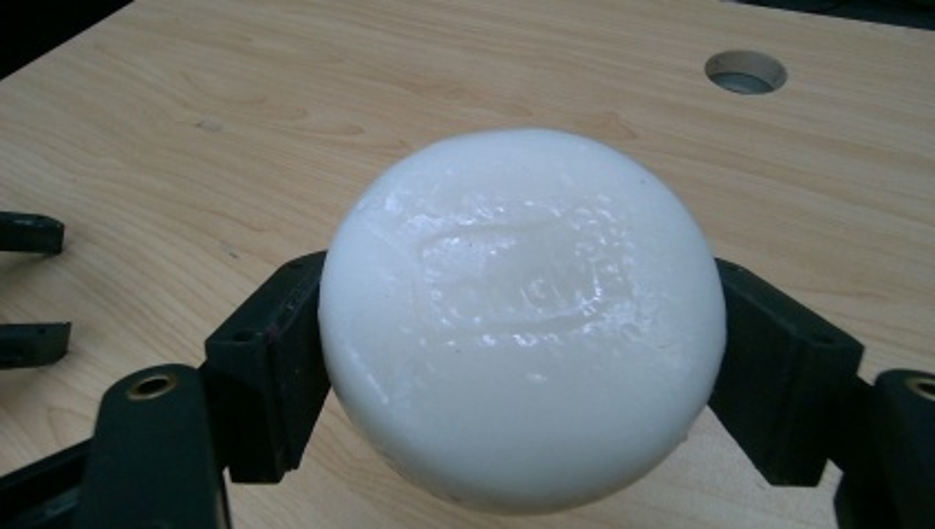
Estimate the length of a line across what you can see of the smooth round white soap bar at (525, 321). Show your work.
Physical size: about 6.5 cm
Opposite edges: (320, 321), (724, 321)
Size in pixels = 724 - 320 = 404 px
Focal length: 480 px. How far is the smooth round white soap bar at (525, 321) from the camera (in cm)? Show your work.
Depth = focal length * physical size / size in pixels = 480 * 6.5 / 404 = 7.7 cm
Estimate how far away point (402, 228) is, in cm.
8.0
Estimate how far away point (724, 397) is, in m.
0.09
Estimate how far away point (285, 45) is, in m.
0.40
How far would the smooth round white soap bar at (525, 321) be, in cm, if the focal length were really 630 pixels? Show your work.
Depth = focal length * physical size / size in pixels = 630 * 6.5 / 404 = 10.1 cm
